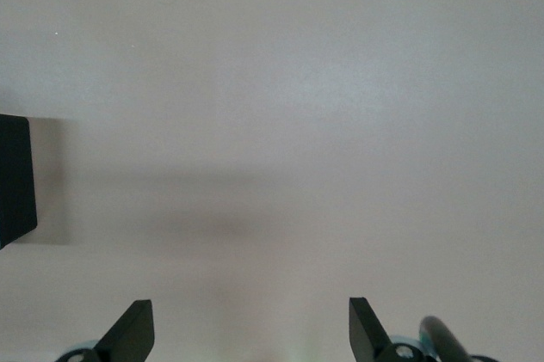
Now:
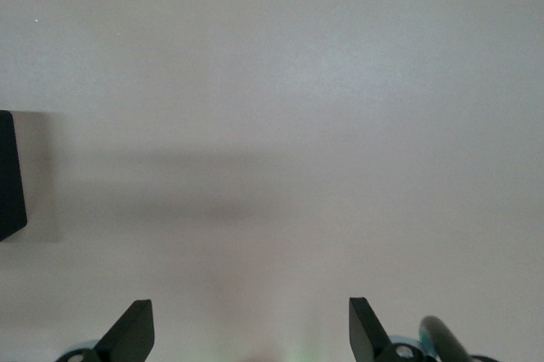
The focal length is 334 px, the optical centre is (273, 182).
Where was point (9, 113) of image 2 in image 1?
[26, 119]
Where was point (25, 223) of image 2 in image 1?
[35, 225]
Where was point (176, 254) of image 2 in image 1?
[181, 258]
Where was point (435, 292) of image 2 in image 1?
[433, 297]
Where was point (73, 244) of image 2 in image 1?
[81, 247]
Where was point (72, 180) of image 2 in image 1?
[83, 183]
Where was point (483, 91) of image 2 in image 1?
[475, 103]
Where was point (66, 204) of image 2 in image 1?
[76, 207]
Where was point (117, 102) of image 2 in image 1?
[128, 110]
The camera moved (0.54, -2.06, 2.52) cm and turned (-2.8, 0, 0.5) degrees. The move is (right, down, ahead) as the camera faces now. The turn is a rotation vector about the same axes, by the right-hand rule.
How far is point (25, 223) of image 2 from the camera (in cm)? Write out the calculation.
Same point in image 1: (35, 225)
Lens distortion: small
Without the rotation = (35, 225) rotated by (2.8, 0, -0.5) degrees = (37, 211)
Shift in x = 37 - 25 = 12 px
Pixels from centre = 37 - 273 = -236 px
Depth = (focal length * move right - pixels from centre * move ahead) / shift = (334 * 0.54 - (-236) * 2.52) / 12 = (180.36 - (-594.72)) / 12 = 775.08 / 12 = 64.6 cm
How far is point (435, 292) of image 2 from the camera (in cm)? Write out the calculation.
Same point in image 1: (433, 297)
Lens distortion: small
Without the rotation = (433, 297) rotated by (2.8, 0, -0.5) degrees = (431, 278)
Shift in y = 278 - 292 = -14 px
Pixels from centre = 278 - 182 = 96 px
Depth = (focal length * move down - pixels from centre * move ahead) / shift = (334 * (-2.06) - 96 * 2.52) / (-14) = (-688.04 - 241.92) / (-14) = -929.96 / (-14) = 66.4 cm
